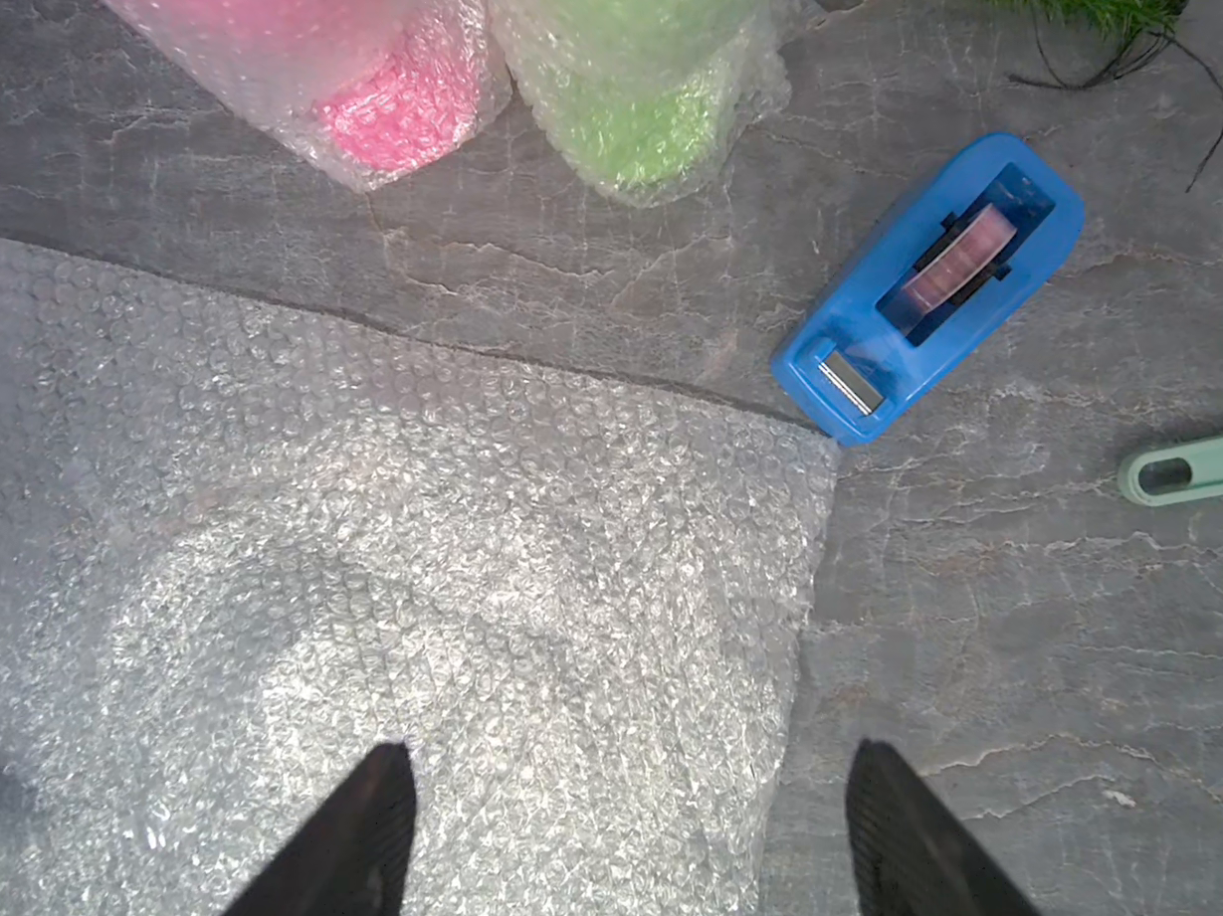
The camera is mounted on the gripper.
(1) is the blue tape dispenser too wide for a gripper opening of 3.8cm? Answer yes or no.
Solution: yes
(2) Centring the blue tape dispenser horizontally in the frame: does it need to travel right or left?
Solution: left
